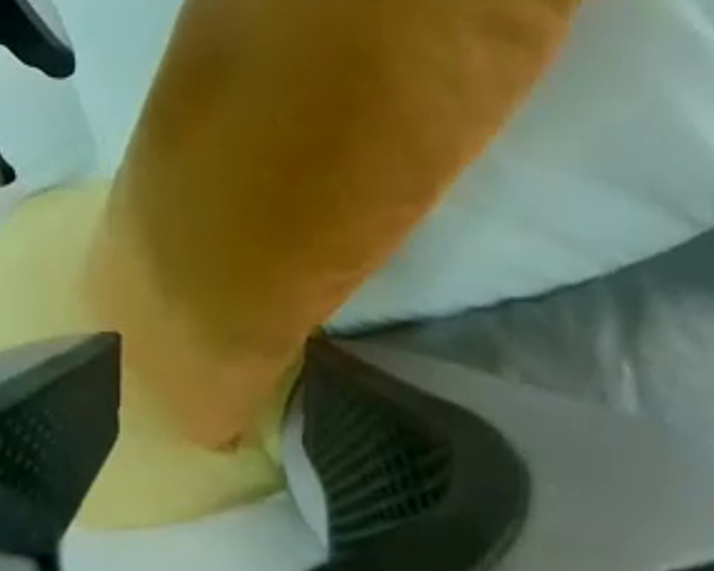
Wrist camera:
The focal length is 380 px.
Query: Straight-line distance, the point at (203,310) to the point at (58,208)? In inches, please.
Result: Around 12.2 in.
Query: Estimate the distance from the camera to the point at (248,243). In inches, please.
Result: Around 6.3 in.
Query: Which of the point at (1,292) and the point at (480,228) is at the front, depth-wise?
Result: The point at (480,228).
